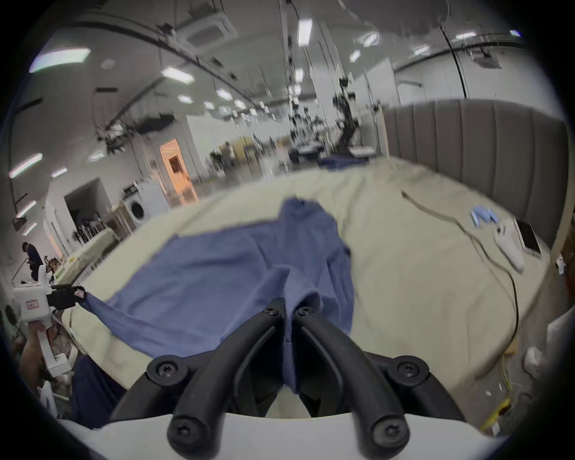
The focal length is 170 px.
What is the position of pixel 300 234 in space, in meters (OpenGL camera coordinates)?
(0.029, -0.010, -0.387)

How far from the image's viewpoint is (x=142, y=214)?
7.638 feet

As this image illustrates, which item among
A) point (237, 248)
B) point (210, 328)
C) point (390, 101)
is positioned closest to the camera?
point (210, 328)

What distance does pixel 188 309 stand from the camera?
0.833 feet

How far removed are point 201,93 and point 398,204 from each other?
8941mm

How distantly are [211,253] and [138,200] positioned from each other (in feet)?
9.697

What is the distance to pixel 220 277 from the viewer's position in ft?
1.044

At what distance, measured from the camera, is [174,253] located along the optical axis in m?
0.459

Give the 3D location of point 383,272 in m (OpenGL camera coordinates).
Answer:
(0.152, -0.067, -0.239)

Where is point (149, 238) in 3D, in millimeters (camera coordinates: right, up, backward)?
(-700, -41, -680)

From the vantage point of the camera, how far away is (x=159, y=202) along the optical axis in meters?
2.557

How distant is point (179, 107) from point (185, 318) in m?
9.106

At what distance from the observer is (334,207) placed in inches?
18.48

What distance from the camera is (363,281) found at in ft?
0.777

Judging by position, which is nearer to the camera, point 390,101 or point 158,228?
point 158,228

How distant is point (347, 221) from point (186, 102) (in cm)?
901.2

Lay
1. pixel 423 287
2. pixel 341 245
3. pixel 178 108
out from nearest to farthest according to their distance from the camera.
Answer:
pixel 423 287
pixel 341 245
pixel 178 108

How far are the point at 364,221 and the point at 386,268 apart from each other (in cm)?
15.8

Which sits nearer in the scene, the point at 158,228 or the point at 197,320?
the point at 197,320

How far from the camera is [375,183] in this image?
1.876 ft

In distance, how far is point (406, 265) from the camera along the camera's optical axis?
233 millimetres

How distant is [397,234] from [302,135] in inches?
166.94

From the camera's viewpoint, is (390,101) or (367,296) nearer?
(367,296)
